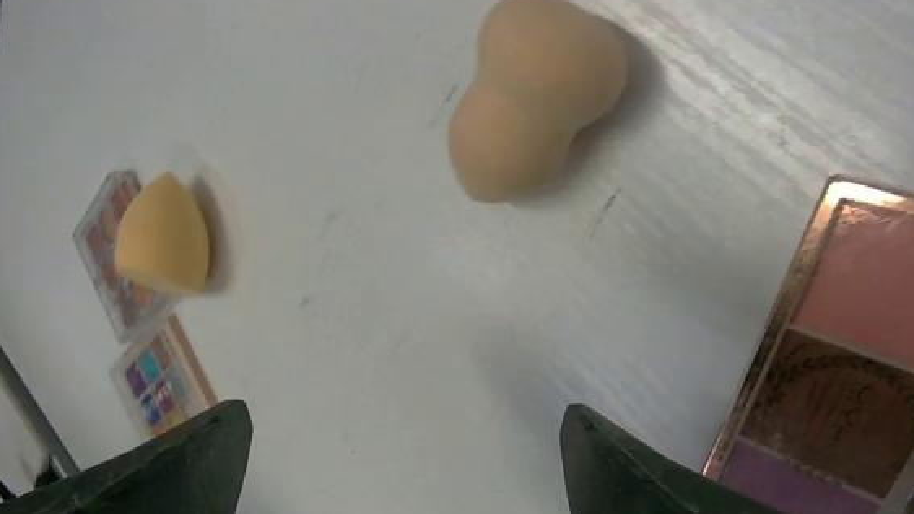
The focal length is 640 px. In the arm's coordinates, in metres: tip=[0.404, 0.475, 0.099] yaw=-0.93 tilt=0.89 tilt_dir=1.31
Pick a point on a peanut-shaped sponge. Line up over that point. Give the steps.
Peanut-shaped sponge: pixel (535, 98)
Where the gripper would land: (547, 360)
Error right in the image ≈ 0.011 m
Error up in the image ≈ 0.074 m
Image right, in the arm's axes = (cos(yaw), sin(yaw)) = (cos(-0.93), sin(-0.93)) = (0.598, -0.802)
Image up, in the arm's axes = (-sin(yaw), cos(yaw)) = (0.802, 0.598)
Move = error right × image right + error up × image up = 0.011 × (0.598, -0.802) + 0.074 × (0.802, 0.598) = (0.066, 0.035) m
New position = tip + move = (0.404, 0.475) + (0.066, 0.035) = (0.470, 0.510) m
Distance to move = √(0.066² + 0.035²) = 0.075 m
Lined up already (within 0.02 m)? 0.075 ≥ 0.02, so no
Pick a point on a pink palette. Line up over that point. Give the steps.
Pink palette: pixel (853, 360)
Where the gripper would land: (547, 360)
Error right in the image ≈ 0.082 m
Error up in the image ≈ 0.014 m
Image right, in the arm's axes = (cos(yaw), sin(yaw)) = (cos(-0.93), sin(-0.93)) = (0.598, -0.802)
Image up, in the arm's axes = (-sin(yaw), cos(yaw)) = (0.802, 0.598)
Move = error right × image right + error up × image up = 0.082 × (0.598, -0.802) + 0.014 × (0.802, 0.598) = (0.060, -0.057) m
New position = tip + move = (0.404, 0.475) + (0.060, -0.057) = (0.464, 0.418) m
Distance to move = √(0.060² + (-0.057)²) = 0.083 m
Lined up already (within 0.02 m)? 0.083 ≥ 0.02, so no
